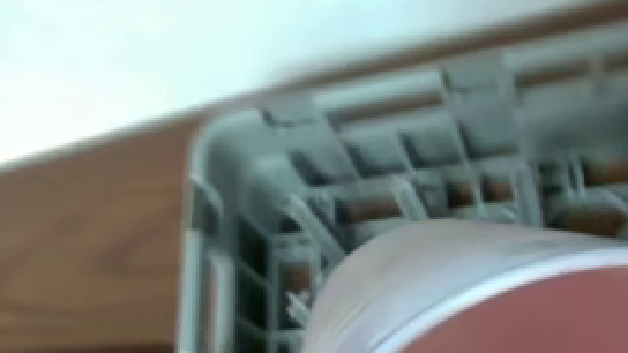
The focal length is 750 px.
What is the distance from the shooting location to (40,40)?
468mm

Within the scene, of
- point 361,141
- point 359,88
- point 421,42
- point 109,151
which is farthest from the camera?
point 109,151

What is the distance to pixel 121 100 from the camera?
529 millimetres

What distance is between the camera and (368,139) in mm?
426

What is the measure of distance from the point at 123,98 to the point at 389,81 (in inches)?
8.85

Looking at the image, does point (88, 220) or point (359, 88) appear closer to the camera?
point (359, 88)

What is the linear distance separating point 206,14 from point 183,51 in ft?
0.126

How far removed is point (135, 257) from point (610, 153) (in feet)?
0.998

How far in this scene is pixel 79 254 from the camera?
0.524m

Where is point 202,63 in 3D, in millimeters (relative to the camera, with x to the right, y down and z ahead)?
(-75, -74, 499)

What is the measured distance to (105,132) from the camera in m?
0.562

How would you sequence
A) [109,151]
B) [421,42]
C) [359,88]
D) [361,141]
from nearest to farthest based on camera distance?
[359,88], [361,141], [421,42], [109,151]

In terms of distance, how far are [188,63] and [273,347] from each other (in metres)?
0.198

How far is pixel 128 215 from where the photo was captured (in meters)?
0.525

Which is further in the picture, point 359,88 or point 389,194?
point 389,194

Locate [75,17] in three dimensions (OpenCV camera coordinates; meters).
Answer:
(-0.146, -0.097, 0.454)

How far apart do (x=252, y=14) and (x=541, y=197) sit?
7.90 inches

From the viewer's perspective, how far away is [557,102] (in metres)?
0.387

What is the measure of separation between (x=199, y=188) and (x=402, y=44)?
18.2 centimetres

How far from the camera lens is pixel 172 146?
0.539m

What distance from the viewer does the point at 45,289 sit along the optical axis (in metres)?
0.521

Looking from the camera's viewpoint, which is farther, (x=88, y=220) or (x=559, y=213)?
(x=88, y=220)

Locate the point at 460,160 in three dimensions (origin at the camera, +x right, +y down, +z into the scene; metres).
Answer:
(0.083, -0.009, 0.436)
